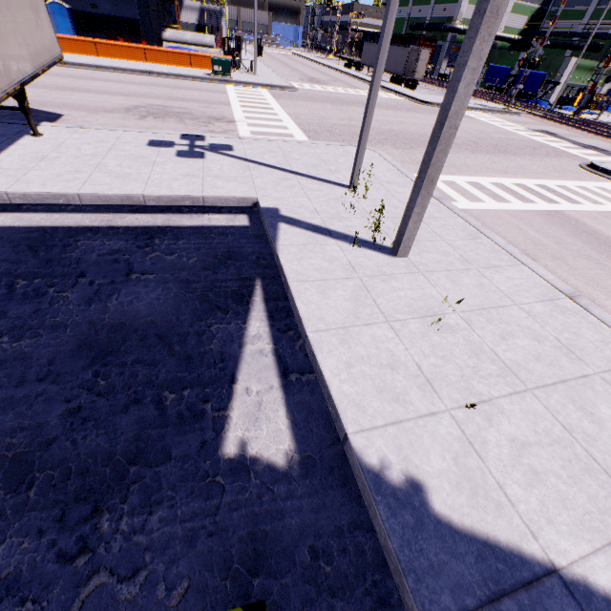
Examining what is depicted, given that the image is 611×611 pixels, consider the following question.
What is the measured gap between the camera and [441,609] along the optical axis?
2229 millimetres

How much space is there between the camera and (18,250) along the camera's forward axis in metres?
5.69

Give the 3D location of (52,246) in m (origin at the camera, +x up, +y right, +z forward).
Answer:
(1.13, -4.87, 5.89)

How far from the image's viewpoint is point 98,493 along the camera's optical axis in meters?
3.27

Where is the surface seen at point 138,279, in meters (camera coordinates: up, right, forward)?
(0.48, -3.04, 5.58)

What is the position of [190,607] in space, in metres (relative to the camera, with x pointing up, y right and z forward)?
(-2.74, -1.04, 2.77)

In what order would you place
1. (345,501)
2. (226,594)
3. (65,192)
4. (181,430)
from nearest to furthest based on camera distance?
(226,594), (345,501), (181,430), (65,192)

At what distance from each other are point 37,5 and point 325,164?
9298 mm

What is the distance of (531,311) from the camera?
511cm

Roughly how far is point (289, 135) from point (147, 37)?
2728cm

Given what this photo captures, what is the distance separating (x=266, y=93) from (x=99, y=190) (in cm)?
1915

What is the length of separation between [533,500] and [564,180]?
15.0 meters

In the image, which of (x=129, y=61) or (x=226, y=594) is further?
(x=129, y=61)

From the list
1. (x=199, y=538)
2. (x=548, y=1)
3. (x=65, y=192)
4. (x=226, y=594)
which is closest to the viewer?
(x=226, y=594)

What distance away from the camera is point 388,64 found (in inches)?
1505

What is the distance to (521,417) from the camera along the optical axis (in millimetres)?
3535

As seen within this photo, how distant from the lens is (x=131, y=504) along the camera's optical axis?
324cm

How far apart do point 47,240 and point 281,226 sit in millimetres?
4592

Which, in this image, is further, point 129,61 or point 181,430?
point 129,61

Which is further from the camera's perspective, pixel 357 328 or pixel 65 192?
pixel 65 192

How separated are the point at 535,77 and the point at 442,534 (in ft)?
167

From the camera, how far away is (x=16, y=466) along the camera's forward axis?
3.34 metres

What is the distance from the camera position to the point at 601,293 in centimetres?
633
